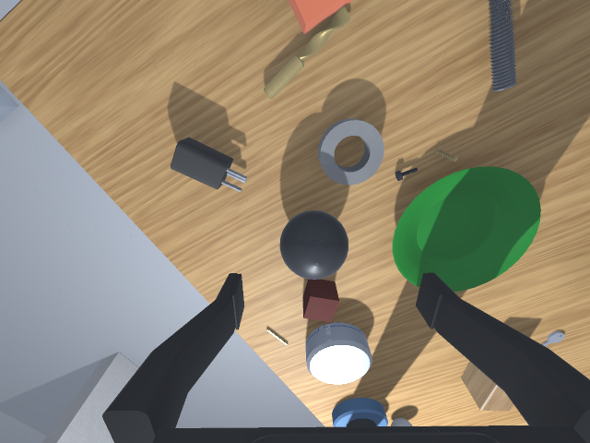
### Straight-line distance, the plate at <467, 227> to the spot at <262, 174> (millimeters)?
227 millimeters

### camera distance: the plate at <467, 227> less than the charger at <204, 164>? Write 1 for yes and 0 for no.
0

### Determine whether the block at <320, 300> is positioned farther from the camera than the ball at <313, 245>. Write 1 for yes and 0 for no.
1

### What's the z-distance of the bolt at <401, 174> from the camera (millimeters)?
245 millimeters

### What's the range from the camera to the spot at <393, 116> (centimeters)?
23.1 centimeters

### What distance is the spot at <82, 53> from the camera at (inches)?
8.2 inches

